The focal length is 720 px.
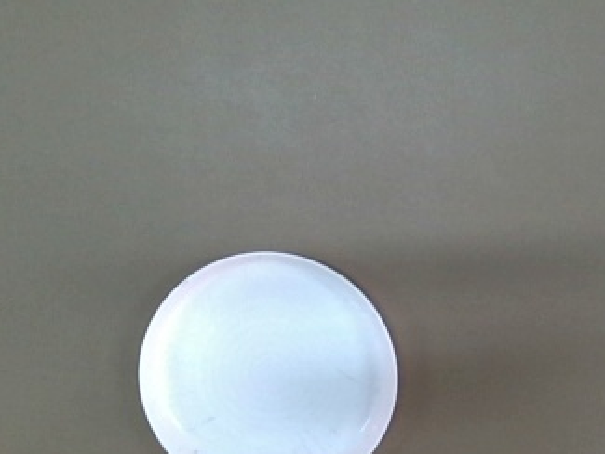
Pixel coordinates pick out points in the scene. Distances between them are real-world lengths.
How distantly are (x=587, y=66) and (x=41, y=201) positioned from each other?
0.39 meters

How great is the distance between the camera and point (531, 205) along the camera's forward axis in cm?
50.4

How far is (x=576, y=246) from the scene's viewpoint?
0.50 m

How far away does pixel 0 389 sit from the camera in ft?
1.79

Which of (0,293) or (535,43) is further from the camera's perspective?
(0,293)

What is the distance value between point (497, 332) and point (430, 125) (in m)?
0.16

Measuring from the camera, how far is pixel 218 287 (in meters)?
0.52

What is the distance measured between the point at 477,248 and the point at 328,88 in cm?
15.3

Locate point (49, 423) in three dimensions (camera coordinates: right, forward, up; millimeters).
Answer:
(-190, 546, -149)

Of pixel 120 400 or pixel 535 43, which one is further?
pixel 120 400

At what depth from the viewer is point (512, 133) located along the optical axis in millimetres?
502

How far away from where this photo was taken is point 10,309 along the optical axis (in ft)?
1.78

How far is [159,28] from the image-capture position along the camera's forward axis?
1.694ft

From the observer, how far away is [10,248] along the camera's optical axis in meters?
0.54

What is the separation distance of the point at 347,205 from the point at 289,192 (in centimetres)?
4.2

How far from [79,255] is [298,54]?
0.696 ft

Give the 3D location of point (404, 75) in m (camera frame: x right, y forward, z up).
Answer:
(0.071, 0.505, 0.104)

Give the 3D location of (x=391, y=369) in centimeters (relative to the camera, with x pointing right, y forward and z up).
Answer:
(6.4, 50.6, -10.2)

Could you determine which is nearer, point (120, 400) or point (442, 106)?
point (442, 106)

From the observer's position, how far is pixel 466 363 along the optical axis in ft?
1.69

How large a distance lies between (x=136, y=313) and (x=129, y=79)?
0.17 metres
